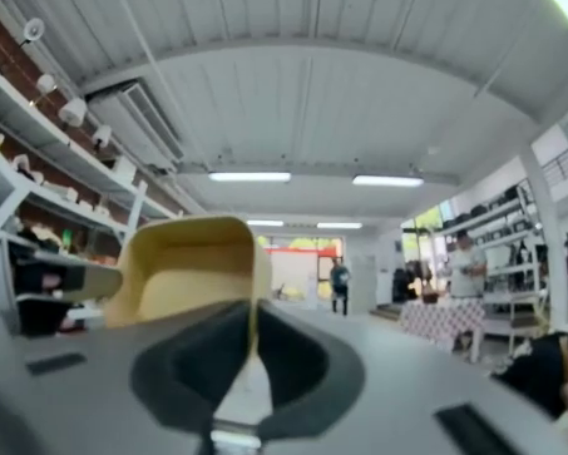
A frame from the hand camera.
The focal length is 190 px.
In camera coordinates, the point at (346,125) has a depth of 2.187 metres.
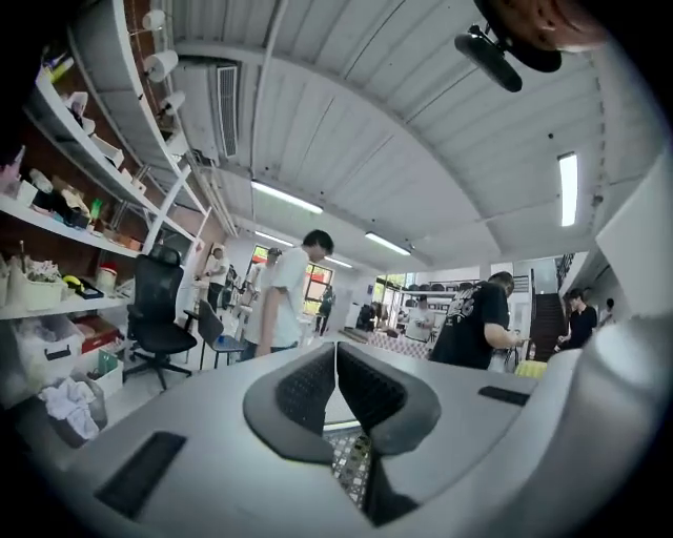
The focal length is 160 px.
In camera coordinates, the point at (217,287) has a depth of 2.993 metres.
